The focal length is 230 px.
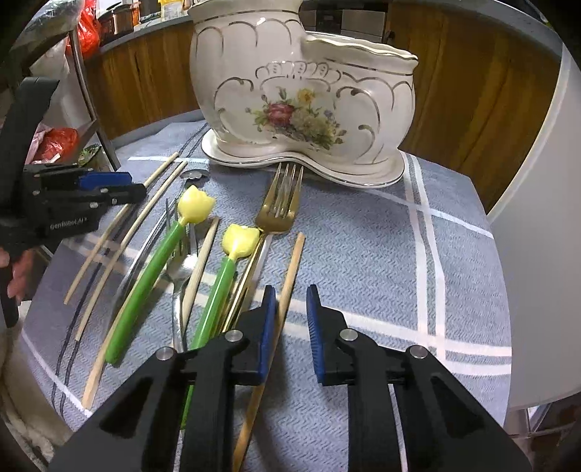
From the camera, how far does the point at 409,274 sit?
0.140m

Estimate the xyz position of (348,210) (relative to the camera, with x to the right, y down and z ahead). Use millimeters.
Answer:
(45, -20, 172)

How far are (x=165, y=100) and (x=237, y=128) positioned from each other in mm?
1459

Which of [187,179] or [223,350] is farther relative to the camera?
[187,179]

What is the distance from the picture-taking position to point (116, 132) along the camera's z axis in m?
1.093

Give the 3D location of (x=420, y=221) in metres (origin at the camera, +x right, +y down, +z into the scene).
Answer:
(0.109, -0.013, 0.168)

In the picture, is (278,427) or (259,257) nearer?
(278,427)

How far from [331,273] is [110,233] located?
18.8cm

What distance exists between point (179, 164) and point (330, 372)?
223mm

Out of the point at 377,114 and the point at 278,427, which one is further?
the point at 377,114

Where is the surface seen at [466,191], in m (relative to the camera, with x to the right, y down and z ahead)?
(0.201, -0.051, 0.197)

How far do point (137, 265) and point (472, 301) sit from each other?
0.253 m

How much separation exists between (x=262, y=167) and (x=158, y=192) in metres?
0.101

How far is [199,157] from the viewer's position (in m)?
0.213

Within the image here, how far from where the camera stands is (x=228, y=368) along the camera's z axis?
60mm

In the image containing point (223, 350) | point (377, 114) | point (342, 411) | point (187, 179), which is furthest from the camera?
point (187, 179)

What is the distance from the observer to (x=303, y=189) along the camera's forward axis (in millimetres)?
185

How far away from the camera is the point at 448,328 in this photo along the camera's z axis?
0.114 metres

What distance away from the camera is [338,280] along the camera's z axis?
13.8 cm

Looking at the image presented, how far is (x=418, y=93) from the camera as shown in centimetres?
34.6

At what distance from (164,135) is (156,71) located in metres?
1.269

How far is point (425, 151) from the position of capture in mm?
395

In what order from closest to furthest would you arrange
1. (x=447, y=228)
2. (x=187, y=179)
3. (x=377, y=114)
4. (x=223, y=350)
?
(x=223, y=350), (x=377, y=114), (x=447, y=228), (x=187, y=179)
